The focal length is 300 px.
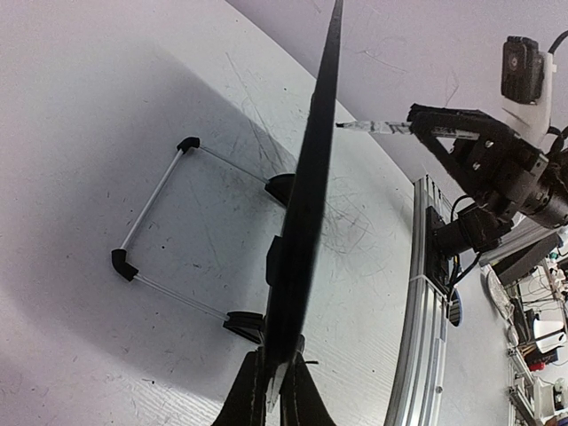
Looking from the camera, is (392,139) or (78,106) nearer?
(78,106)

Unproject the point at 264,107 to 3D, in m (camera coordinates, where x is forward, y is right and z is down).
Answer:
(0.414, -0.016, -0.141)

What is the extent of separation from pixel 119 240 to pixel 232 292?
104mm

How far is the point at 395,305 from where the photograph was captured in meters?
0.384

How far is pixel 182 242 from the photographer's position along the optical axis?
24.4cm

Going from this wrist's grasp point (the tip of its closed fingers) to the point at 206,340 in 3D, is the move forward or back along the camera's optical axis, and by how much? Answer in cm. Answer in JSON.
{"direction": "forward", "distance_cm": 12.1}

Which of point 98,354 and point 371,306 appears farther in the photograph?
point 371,306

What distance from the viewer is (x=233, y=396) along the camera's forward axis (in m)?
0.066

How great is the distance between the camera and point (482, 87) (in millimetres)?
479

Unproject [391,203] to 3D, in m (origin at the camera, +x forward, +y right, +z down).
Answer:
(0.518, 0.208, -0.007)

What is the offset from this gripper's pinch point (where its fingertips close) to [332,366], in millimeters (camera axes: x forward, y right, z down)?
(180, 56, 108)

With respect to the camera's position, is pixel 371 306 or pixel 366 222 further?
pixel 366 222

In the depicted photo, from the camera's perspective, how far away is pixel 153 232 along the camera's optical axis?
23.1cm

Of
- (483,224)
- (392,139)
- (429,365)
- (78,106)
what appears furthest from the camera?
(392,139)

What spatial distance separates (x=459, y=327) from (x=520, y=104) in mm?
433

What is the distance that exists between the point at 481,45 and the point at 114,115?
2.044ft

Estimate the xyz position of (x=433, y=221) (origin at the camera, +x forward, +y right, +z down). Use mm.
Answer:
(546, 312, 28)

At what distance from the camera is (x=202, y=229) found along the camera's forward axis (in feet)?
0.859

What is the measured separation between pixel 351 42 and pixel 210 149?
0.415 meters

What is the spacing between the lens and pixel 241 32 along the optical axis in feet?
1.632

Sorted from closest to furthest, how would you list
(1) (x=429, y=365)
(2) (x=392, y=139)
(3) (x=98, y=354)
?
1. (3) (x=98, y=354)
2. (1) (x=429, y=365)
3. (2) (x=392, y=139)

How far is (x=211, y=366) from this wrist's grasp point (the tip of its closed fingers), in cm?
14.1

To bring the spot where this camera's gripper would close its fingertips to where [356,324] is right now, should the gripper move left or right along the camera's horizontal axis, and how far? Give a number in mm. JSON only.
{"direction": "right", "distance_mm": 92}

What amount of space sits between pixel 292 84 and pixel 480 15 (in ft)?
1.312

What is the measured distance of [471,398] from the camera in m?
0.389

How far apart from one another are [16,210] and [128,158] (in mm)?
110

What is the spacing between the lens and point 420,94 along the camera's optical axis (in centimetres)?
54.3
